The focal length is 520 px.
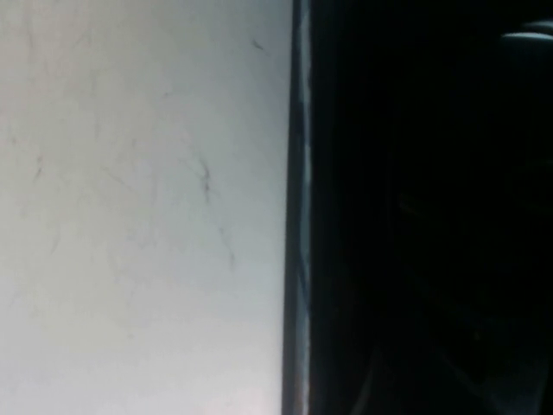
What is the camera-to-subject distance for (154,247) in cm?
13.3

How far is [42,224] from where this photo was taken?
131 mm

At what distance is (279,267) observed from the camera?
0.438 ft

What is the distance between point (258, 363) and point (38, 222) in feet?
0.222

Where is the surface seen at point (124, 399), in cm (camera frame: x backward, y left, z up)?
(-14.5, 4.0, -5.1)

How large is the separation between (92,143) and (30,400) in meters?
0.074

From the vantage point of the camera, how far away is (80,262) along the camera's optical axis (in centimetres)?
13.5

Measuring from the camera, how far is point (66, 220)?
0.132 metres

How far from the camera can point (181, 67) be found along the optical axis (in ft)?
0.402

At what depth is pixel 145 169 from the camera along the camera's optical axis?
128mm

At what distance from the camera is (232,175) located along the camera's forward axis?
12.8 centimetres

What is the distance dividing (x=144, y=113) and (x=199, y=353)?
0.065 metres

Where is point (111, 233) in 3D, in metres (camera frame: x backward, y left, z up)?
(-0.132, 0.040, -0.005)

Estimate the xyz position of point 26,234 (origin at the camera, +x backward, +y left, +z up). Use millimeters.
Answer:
(-132, 61, -5)

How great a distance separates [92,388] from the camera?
0.472ft

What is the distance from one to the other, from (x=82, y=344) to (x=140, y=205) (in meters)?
0.043

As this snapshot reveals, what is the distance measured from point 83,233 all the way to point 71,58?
0.140ft

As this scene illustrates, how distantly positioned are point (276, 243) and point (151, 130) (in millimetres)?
41
